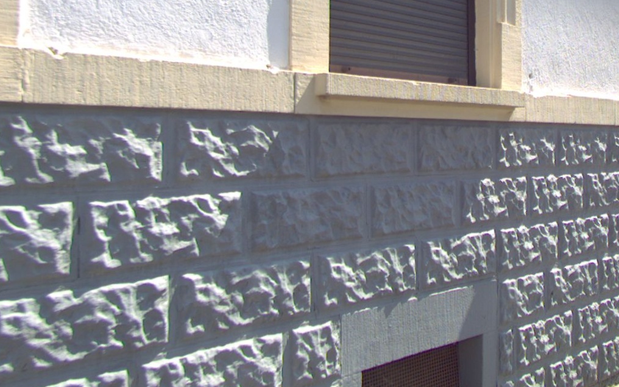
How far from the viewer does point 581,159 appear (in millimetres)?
3120

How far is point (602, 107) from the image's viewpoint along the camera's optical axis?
323 cm

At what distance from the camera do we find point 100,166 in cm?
178

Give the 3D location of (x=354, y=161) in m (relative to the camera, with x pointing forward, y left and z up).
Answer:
(2.27, -0.17, 0.12)

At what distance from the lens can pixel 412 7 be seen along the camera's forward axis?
258 cm

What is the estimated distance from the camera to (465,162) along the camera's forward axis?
8.66 ft

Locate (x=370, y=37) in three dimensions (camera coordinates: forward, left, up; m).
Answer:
(2.49, -0.26, 0.63)

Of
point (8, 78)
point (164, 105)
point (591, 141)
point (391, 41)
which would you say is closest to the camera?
point (8, 78)

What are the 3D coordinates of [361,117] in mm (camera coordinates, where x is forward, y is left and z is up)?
(2326, -206, 285)

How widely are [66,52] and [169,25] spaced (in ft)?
1.05

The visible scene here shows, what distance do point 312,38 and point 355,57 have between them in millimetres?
332

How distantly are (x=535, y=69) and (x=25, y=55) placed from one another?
2300mm

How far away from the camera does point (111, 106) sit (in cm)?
180

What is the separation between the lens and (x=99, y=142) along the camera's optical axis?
5.85ft

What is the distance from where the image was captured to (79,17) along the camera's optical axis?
5.77 ft

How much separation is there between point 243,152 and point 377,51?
821mm

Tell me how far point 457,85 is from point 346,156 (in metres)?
0.74

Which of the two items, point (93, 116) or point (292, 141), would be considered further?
point (292, 141)

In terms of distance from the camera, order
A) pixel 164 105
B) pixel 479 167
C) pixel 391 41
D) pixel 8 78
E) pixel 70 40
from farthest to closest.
1. pixel 479 167
2. pixel 391 41
3. pixel 164 105
4. pixel 70 40
5. pixel 8 78

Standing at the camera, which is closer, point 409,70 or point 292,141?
point 292,141

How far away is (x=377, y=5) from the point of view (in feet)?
8.17

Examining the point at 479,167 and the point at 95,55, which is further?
the point at 479,167

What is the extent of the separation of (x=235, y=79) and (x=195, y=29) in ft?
0.64
